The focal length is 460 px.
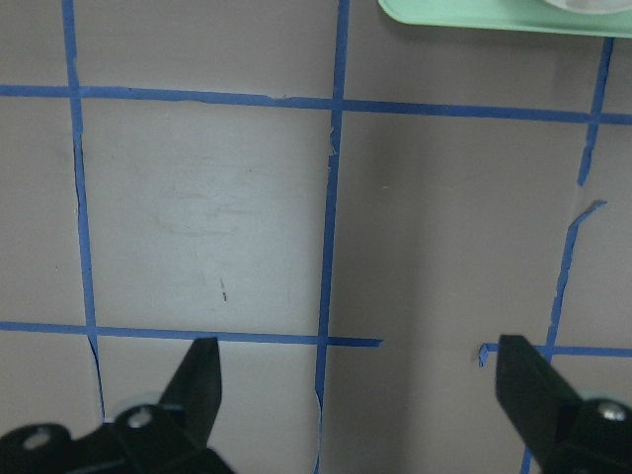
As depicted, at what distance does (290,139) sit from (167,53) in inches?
5.13

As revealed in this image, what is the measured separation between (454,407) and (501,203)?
0.742 ft

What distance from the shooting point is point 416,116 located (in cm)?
42.2

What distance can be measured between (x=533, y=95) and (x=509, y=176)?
0.075 metres

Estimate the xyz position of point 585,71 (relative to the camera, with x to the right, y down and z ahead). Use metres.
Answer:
(0.235, -0.147, 0.414)

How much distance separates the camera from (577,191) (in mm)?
442

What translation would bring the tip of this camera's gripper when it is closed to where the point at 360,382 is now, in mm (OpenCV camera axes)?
(28, 118, 332)

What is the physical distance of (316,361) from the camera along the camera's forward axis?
48.4 cm

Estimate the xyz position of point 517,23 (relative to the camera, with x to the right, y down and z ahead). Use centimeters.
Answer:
(16.8, -18.4, 39.9)

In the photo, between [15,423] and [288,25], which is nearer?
[288,25]

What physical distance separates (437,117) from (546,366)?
33.7 centimetres

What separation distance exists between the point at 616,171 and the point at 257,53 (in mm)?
352

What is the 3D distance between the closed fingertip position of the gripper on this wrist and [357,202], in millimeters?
291

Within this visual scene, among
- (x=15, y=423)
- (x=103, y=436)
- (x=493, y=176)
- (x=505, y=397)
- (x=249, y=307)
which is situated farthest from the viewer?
(x=15, y=423)

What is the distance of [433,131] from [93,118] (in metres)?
0.310

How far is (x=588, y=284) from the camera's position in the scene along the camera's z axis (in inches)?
18.36

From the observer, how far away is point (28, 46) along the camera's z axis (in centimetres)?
40.3

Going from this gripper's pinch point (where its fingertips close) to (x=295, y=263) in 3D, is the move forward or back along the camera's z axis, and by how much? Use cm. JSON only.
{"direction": "forward", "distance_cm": 29.5}

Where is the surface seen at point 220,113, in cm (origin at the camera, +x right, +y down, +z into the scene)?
(-9.3, -11.1, 41.8)

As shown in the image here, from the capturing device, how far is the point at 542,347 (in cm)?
48.4

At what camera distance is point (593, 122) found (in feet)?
1.396

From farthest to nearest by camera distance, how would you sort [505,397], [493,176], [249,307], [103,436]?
[249,307]
[493,176]
[505,397]
[103,436]

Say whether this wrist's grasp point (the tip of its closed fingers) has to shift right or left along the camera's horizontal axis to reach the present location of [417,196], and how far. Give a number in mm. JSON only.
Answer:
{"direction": "right", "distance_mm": 77}

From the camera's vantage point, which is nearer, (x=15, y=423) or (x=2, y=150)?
(x=2, y=150)

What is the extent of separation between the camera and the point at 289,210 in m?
0.441

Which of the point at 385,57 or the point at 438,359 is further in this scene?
the point at 438,359

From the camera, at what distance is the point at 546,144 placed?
0.430 m
